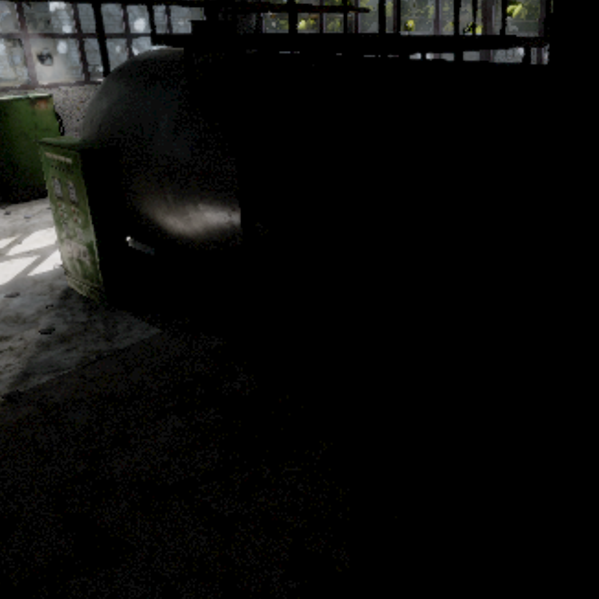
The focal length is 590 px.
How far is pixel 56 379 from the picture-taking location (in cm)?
805

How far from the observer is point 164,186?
8.57 meters

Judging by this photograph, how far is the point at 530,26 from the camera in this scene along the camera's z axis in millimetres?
47554

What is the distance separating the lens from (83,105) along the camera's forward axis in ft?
53.6

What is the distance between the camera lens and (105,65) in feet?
33.6

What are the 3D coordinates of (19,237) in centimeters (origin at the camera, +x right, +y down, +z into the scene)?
(-555, -138, 1318)

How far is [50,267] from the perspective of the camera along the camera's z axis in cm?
1156

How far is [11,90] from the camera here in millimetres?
15151

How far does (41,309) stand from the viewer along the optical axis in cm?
994

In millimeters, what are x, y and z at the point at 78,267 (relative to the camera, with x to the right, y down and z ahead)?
(-3367, -596, 10074)

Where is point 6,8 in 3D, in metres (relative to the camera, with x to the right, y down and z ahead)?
(-19.73, -20.46, 42.96)

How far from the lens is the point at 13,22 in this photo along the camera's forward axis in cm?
4291
